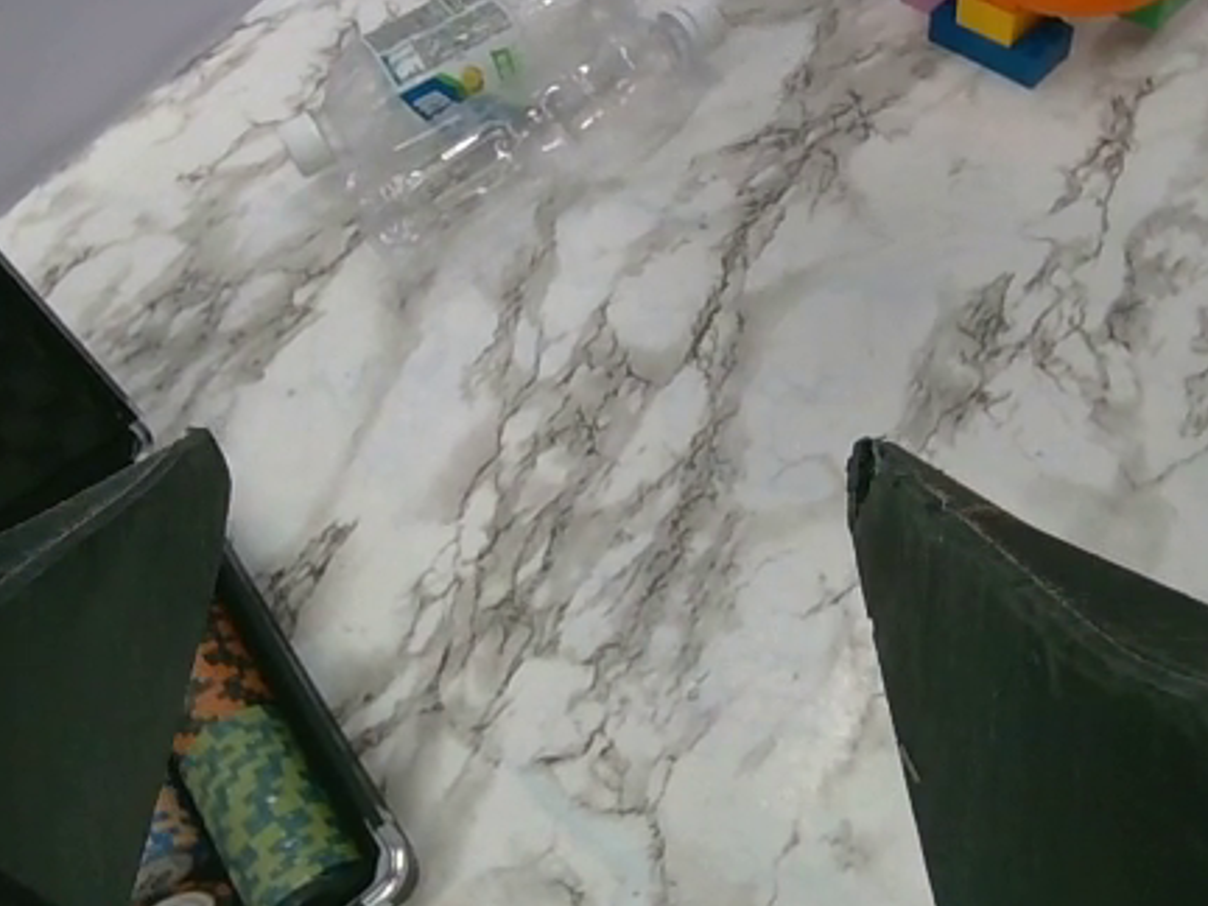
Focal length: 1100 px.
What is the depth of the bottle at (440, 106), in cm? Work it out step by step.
Physical size ≈ 22.5 cm
Edge pixels: (298, 164), (706, 0)
Size in the image = √((706 - 298)² + (164 - 0)²) = 440 px
Distance from the camera = focal length × physical size / size in the image = 1100 × 22.5 / 440 = 56.2 cm
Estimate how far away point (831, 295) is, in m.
0.497
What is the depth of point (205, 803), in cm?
37.1
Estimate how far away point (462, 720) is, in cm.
41.6
